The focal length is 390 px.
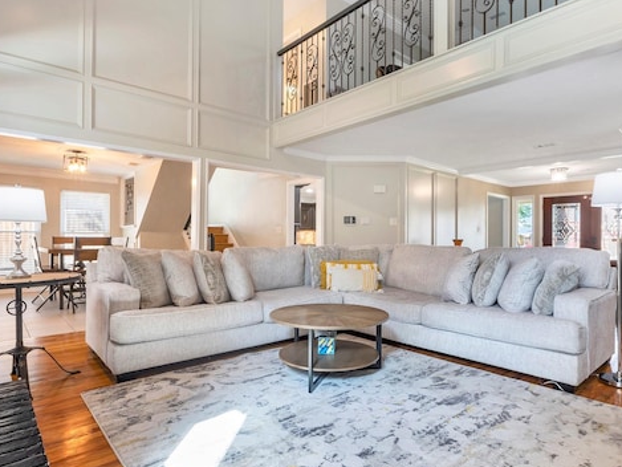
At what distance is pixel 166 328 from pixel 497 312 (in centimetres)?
242

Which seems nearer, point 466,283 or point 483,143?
point 466,283

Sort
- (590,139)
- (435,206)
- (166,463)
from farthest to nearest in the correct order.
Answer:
(435,206)
(590,139)
(166,463)

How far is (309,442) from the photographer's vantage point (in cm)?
184

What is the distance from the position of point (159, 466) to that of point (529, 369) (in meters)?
2.33

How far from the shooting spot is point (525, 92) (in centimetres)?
351

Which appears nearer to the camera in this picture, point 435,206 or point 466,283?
point 466,283

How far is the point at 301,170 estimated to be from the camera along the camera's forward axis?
19.9 feet

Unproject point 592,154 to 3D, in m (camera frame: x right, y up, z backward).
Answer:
(4.11, 1.15, -5.63)

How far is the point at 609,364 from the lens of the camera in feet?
9.90

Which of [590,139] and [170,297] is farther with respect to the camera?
[590,139]

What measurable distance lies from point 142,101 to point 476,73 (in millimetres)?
3551

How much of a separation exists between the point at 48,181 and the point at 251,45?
5394 mm

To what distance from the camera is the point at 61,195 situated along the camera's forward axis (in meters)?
8.25

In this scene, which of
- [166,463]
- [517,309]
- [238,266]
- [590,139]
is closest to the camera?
[166,463]

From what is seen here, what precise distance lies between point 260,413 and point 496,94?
11.0 ft

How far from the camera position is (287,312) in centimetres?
281

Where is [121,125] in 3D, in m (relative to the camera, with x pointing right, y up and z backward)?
(-2.08, 1.19, -4.38)

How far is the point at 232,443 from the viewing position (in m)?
1.84

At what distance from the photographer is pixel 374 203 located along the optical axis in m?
6.46

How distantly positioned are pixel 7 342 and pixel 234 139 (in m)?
3.31

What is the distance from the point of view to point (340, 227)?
6488 mm

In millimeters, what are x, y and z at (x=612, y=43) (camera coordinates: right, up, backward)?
(1999, 1261, -2562)
